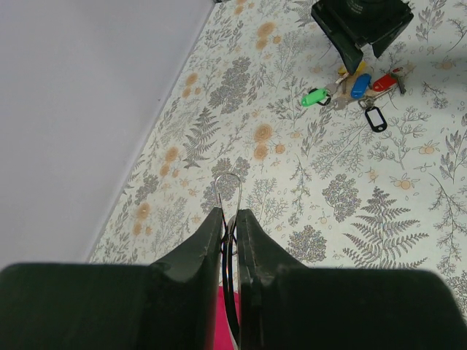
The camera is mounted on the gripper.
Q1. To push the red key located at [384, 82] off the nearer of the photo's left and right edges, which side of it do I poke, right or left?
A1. left

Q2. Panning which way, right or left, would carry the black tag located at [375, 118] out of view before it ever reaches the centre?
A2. left

